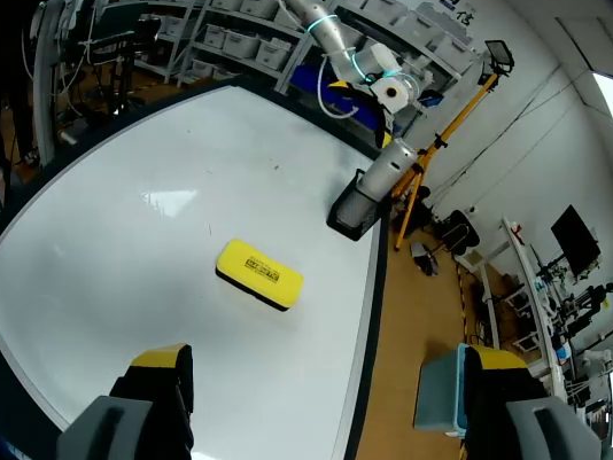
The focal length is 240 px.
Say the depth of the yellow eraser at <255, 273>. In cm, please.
29.0
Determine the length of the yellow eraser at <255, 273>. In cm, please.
11.2
